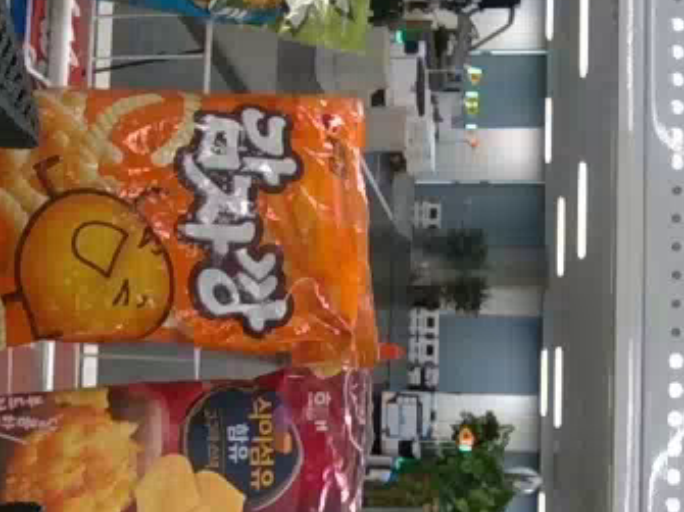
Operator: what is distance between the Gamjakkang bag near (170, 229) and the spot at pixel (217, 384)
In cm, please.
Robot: approximately 9.0 cm
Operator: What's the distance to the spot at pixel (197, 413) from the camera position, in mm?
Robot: approximately 422 mm
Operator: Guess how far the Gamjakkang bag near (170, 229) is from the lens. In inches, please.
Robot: approximately 16.3 in
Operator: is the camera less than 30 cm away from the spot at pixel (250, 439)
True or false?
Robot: false
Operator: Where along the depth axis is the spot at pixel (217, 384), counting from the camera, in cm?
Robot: approximately 43.9 cm
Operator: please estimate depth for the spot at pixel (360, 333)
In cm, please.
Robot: approximately 44.8 cm
